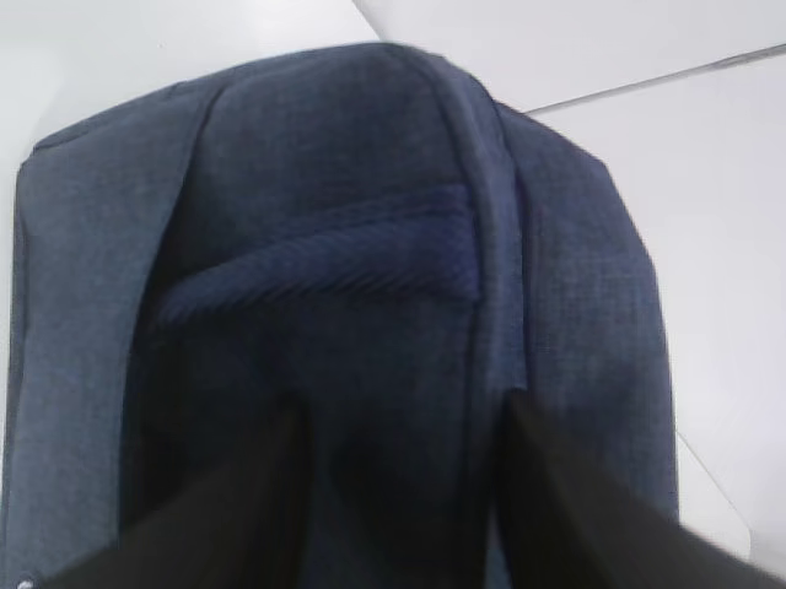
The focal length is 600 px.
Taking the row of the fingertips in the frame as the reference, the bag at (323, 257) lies above it.
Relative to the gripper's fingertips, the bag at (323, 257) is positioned 15 millimetres left, 37 millimetres up and 0 millimetres back.
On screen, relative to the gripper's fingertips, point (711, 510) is lower.
